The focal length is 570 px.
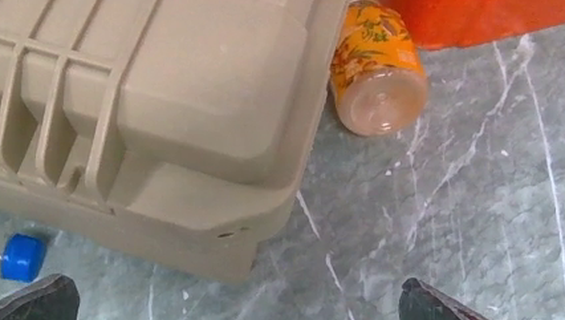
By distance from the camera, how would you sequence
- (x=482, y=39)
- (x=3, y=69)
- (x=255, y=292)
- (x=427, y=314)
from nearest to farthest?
(x=427, y=314) → (x=3, y=69) → (x=255, y=292) → (x=482, y=39)

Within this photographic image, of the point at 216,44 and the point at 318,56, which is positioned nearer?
the point at 216,44

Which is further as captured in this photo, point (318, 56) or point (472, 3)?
point (472, 3)

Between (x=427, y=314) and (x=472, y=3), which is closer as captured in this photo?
(x=427, y=314)

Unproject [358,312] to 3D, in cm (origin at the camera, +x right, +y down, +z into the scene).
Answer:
(5.1, 10.3, 38.1)

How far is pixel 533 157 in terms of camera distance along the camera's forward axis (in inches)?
17.60

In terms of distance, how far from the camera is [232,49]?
20.5 centimetres

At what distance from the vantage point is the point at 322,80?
24.1 cm

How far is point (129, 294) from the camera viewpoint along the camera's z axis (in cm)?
37.5

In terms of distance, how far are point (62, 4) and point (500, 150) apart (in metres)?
0.35

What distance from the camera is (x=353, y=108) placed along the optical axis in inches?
15.75

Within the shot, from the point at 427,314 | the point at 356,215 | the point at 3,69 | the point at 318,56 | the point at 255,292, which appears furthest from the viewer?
the point at 356,215

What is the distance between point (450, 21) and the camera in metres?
0.46

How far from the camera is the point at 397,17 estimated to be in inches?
16.41

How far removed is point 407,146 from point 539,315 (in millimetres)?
152

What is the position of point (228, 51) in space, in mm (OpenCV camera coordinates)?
(-19, -37, 204)

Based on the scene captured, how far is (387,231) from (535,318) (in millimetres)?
115

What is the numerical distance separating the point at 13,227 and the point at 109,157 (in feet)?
0.75

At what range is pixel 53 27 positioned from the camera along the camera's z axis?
0.20m

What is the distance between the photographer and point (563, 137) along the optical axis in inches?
18.00

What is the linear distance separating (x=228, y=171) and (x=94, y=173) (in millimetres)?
46

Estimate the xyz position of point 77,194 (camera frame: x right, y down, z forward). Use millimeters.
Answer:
(-78, 13, 213)

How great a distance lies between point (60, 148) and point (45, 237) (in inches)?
8.28
